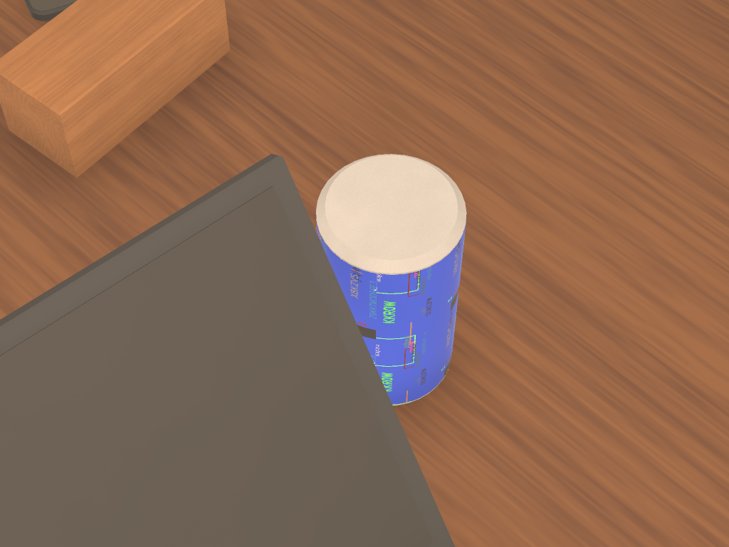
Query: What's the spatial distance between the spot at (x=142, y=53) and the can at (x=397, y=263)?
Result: Roughly 0.245 m
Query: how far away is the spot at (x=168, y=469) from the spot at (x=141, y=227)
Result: Roughly 0.234 m
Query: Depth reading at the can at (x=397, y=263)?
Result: Roughly 0.571 m
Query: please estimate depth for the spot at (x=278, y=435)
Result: Roughly 0.551 m
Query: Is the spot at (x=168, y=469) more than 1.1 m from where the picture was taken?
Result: No
